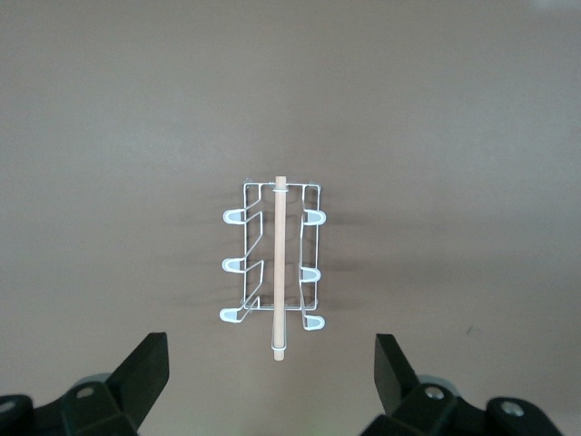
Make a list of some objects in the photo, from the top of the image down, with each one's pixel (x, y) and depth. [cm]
wooden dowel: [280, 185], 45.0 cm
white wire rack: [252, 272], 64.1 cm

